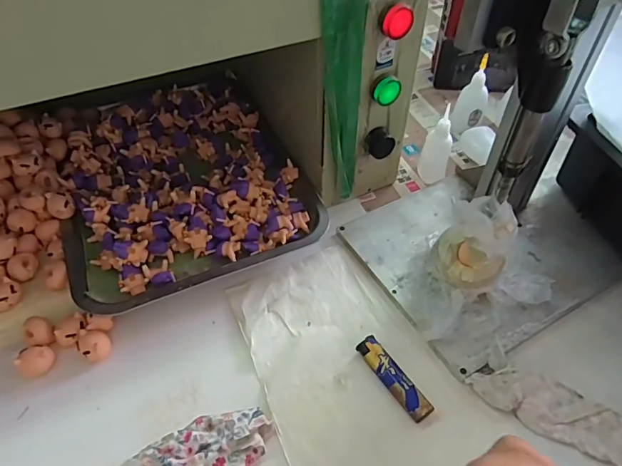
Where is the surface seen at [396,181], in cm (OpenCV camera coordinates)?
(10.8, -6.5, 57.6)

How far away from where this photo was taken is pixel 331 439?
0.37 meters

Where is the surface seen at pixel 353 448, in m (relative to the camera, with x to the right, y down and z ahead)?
(0.034, 0.171, 0.363)

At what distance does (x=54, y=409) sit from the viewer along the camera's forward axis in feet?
1.28

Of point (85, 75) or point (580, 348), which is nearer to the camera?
point (580, 348)

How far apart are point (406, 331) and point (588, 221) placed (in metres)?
0.24

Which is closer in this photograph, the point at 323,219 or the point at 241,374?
the point at 241,374

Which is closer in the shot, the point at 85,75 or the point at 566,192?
the point at 566,192

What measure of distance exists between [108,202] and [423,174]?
36.5 cm

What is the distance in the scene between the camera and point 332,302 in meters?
0.45

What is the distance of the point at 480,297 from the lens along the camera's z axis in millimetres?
434

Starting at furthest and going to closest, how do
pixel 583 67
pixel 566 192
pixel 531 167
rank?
pixel 566 192, pixel 531 167, pixel 583 67

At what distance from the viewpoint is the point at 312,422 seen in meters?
0.38

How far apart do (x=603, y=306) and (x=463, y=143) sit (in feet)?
0.83

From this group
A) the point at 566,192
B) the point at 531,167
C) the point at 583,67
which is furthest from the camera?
the point at 566,192

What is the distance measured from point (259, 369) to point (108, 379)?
0.14 m

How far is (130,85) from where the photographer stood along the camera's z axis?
2.134 ft

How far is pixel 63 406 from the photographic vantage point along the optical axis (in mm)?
392

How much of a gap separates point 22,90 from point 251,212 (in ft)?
1.09

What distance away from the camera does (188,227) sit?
0.47m

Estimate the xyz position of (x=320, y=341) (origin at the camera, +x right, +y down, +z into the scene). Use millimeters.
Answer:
(9, 101, 424)

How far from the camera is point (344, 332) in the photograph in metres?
0.43

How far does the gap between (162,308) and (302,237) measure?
0.522ft
